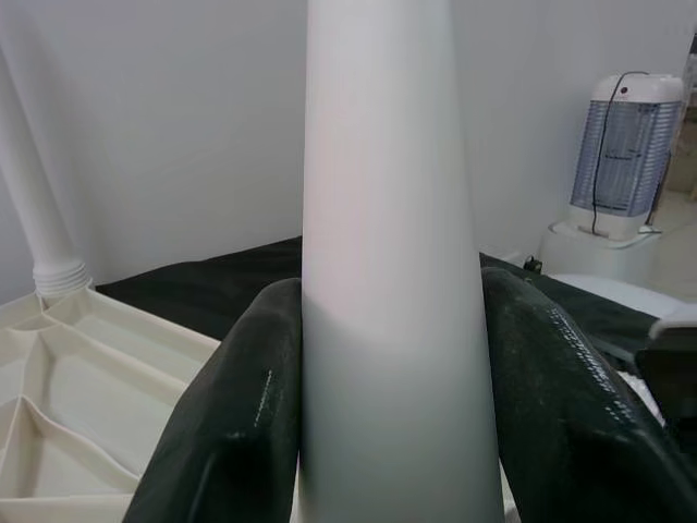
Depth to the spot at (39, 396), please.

~35.0 centimeters.

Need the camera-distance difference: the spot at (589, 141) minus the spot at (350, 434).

~106.9 centimeters.

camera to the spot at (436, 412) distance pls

~7.2 centimeters.

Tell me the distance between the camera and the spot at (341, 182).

~8.2 centimeters.

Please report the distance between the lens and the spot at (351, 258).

~7.8 centimeters.

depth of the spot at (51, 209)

~46.2 centimeters.

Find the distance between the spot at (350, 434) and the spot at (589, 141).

~128.2 centimeters.

